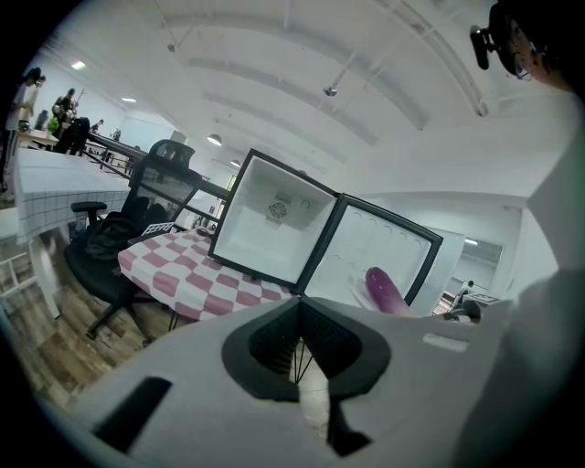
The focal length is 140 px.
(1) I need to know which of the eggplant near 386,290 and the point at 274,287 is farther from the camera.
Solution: The point at 274,287
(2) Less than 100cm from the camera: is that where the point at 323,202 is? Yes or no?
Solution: Yes
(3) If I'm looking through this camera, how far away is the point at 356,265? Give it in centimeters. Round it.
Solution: 49cm
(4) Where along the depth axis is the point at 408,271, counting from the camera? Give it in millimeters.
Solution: 405mm
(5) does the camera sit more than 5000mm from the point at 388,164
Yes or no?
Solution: No
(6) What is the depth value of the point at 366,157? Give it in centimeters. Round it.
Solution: 322cm
